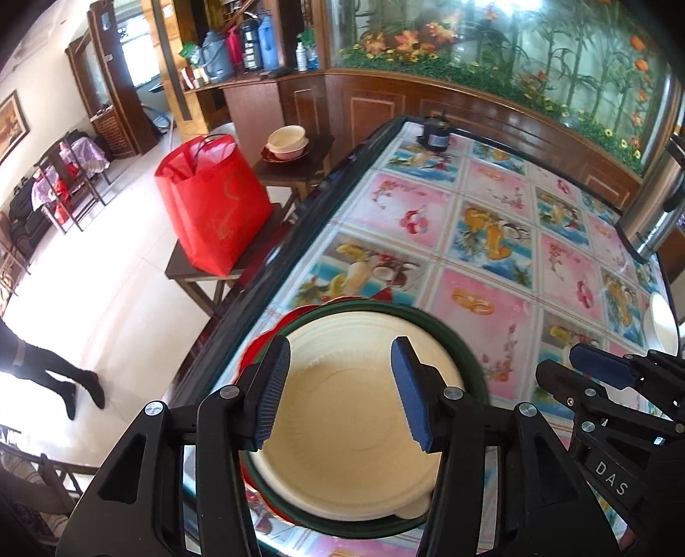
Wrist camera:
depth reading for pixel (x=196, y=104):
135.2 cm
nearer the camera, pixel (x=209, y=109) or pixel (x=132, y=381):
pixel (x=132, y=381)
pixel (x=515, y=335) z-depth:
24.3 cm
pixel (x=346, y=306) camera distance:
19.9 cm
